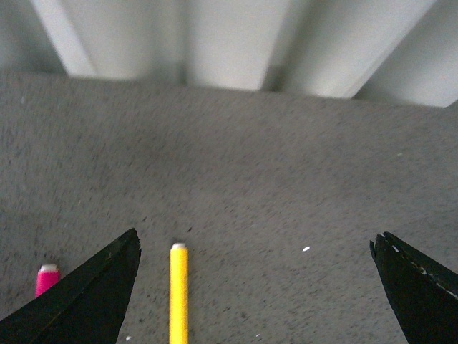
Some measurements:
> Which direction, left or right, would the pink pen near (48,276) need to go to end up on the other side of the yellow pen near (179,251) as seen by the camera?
right
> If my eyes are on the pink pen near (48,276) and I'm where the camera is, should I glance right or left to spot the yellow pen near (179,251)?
right
